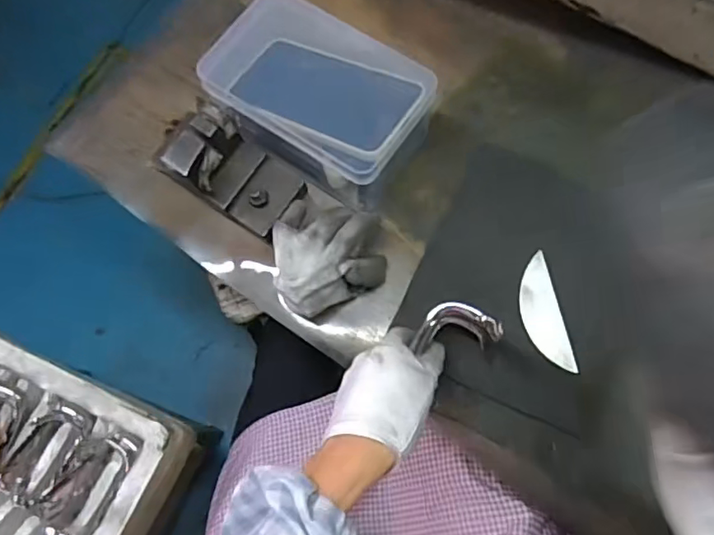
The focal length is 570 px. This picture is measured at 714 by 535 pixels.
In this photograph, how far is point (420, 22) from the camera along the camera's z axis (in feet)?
1.88

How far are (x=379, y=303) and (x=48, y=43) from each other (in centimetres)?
152.4

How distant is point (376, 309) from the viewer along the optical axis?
49.3 cm

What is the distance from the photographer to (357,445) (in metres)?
0.36

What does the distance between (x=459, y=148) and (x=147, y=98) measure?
11.82 inches

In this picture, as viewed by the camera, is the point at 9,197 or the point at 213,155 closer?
the point at 213,155

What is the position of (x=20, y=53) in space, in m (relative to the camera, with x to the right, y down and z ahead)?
(-0.883, -0.559, 1.550)

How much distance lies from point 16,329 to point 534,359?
1380 millimetres

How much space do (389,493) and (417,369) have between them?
0.20m

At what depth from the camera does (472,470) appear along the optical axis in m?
0.50

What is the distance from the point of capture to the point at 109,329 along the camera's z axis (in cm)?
139.1

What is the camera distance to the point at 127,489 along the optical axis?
553 millimetres

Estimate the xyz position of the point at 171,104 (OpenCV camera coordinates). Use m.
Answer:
(-0.176, -0.155, 0.557)

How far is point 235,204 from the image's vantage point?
49.9cm

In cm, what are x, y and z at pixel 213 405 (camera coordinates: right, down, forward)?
(-31.6, 30.7, 125.7)

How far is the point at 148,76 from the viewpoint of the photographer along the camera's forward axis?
563 millimetres

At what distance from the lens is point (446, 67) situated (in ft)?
1.84

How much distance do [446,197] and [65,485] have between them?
47.3cm

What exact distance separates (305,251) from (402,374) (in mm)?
126

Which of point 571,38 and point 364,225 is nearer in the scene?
point 364,225

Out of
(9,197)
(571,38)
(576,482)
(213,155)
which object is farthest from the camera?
(9,197)

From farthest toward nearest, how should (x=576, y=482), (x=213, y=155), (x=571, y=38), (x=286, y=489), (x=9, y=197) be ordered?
(x=9, y=197), (x=571, y=38), (x=213, y=155), (x=576, y=482), (x=286, y=489)
